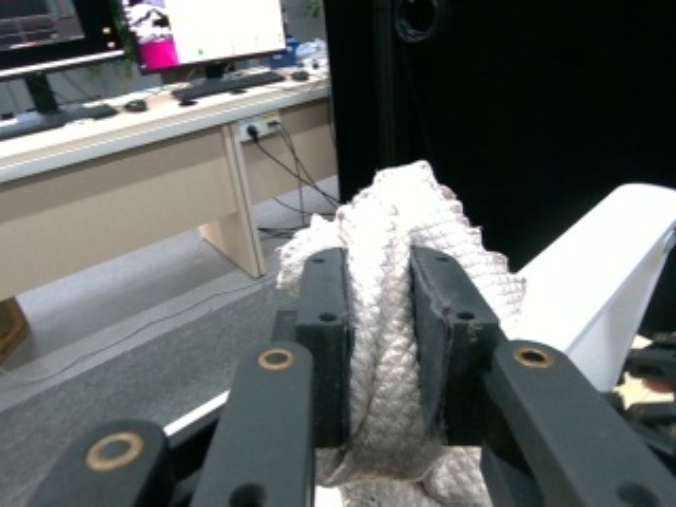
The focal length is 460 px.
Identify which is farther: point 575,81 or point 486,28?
point 486,28

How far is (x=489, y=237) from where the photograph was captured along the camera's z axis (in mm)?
1572

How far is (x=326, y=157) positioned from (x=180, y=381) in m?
1.047

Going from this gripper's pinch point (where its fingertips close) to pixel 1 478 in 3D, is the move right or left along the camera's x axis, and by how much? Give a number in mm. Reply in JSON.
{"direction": "left", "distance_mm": 924}

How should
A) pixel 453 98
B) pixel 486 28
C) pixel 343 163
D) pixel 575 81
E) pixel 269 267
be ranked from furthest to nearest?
pixel 269 267
pixel 343 163
pixel 453 98
pixel 486 28
pixel 575 81

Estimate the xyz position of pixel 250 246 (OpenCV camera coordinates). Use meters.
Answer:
(-0.363, -0.030, 1.908)

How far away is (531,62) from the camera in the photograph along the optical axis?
118.4 cm

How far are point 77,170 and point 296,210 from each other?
1.243 meters

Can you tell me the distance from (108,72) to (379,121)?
285.5 centimetres

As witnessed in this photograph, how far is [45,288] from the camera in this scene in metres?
2.080

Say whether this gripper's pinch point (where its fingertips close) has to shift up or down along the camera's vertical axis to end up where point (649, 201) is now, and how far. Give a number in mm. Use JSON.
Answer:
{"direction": "up", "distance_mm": 36}

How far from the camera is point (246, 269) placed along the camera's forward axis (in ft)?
6.693

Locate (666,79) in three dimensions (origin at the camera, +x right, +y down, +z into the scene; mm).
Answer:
(713, -379, 985)

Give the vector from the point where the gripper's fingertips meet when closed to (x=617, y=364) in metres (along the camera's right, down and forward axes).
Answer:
(0.172, 0.065, 0.183)

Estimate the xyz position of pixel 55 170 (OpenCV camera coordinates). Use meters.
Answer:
(-0.834, -0.247, 1.352)

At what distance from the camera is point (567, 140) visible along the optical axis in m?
1.209

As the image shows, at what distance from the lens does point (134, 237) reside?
159.2 cm

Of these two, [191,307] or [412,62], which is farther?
[191,307]

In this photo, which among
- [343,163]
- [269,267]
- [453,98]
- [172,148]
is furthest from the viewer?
[269,267]

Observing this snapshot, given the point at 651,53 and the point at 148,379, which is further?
the point at 148,379

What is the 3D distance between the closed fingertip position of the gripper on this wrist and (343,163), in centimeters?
160.0

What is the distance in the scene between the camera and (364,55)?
1.495 meters

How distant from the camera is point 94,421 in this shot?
1378 millimetres

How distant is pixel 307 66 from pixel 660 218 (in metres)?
1.914

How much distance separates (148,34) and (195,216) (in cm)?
70.8

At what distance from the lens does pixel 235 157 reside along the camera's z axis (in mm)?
1696

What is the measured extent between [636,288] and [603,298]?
0.102 meters
